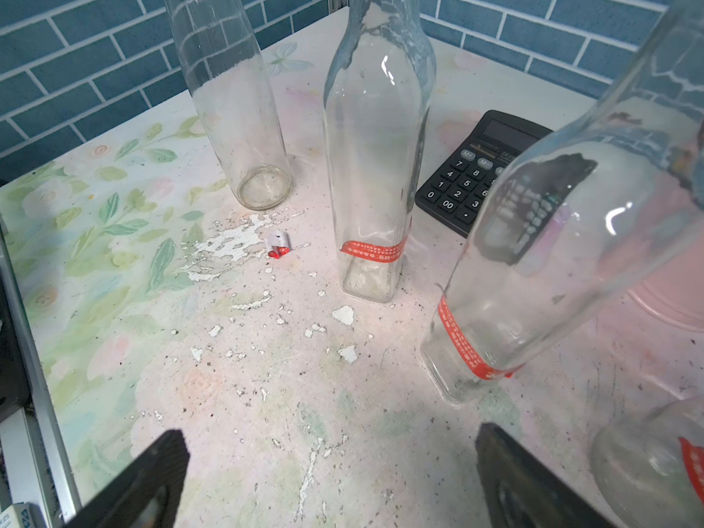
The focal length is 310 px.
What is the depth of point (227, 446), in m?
0.25
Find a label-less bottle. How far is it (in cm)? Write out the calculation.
Location: (239, 119)
Opposite edges: (192, 100), (266, 77)
Span in pixels = √((266 - 192)² + (100 - 77)²) = 77 px
Physical span ≈ 7.0 cm
Depth = focal length · physical span / span in pixels = 310 · 7.0 / 77 = 28.2 cm
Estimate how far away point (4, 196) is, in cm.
43.9
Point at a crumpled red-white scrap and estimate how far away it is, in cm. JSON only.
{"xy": [277, 249], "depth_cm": 34.8}
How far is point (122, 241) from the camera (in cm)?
37.6
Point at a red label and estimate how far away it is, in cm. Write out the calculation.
Location: (373, 252)
Opposite edges: (345, 253), (403, 249)
Span in pixels = √((403 - 345)² + (253 - 249)²) = 58 px
Physical span ≈ 4.6 cm
Depth = focal length · physical span / span in pixels = 310 · 4.6 / 58 = 24.6 cm
